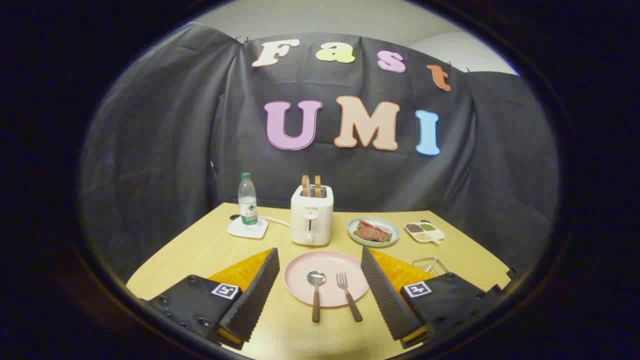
<question>distance camera the spoon @ 316,292
Measure in centimeters.</question>
<answer>Roughly 27.4 cm.</answer>
<question>Taking depth into account, what's the distance between the white toaster @ 312,220 and the spoon @ 316,292 (centimeters)?</question>
<answer>Roughly 23.5 cm.</answer>
<question>How far is the pink plate @ 325,265 from where the picture was taken (centimeters)?</question>
<answer>Roughly 38.6 cm.</answer>
<question>How much is the distance from the fork @ 348,295 to the pink plate @ 325,265 (centimeters)?</question>
<answer>Roughly 13.3 cm.</answer>
<question>please estimate depth for the fork @ 348,295
Measure in centimeters.</question>
<answer>Roughly 26.4 cm.</answer>
